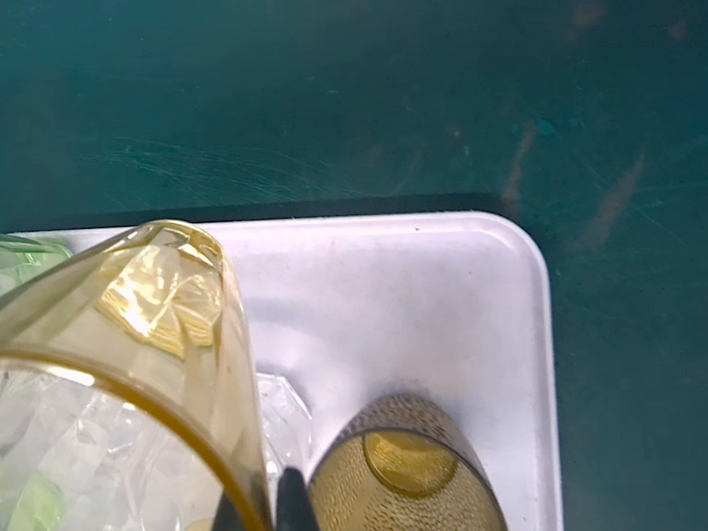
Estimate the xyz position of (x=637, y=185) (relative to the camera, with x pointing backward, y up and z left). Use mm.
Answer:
(-291, 39, -139)

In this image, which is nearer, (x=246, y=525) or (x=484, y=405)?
(x=246, y=525)

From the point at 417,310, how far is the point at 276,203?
0.103m

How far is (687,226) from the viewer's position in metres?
0.289

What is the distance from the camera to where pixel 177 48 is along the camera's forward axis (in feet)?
1.033

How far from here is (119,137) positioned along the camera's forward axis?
32.0 centimetres

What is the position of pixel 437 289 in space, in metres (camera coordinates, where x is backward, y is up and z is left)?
(-0.299, -0.011, -0.043)

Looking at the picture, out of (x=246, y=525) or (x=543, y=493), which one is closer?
(x=246, y=525)

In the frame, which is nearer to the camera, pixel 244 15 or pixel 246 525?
pixel 246 525

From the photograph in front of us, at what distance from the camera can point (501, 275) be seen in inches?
11.63

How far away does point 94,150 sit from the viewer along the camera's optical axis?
12.69 inches

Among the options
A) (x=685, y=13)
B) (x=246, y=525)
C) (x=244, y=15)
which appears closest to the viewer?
(x=246, y=525)

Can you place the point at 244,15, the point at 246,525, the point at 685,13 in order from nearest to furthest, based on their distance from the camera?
the point at 246,525 < the point at 685,13 < the point at 244,15

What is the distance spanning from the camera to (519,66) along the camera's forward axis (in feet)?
0.968

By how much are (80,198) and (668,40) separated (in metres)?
0.359

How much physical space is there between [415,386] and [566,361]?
7.7 cm

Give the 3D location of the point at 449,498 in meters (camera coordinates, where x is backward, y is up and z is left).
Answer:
(-0.282, -0.111, -0.045)

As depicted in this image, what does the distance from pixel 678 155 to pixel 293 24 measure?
21.7 cm

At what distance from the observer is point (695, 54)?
0.287 meters

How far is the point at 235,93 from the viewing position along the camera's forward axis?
1.020 ft

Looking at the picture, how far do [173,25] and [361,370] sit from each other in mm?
246

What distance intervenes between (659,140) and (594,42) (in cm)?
5.7

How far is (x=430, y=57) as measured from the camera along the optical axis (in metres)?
0.299
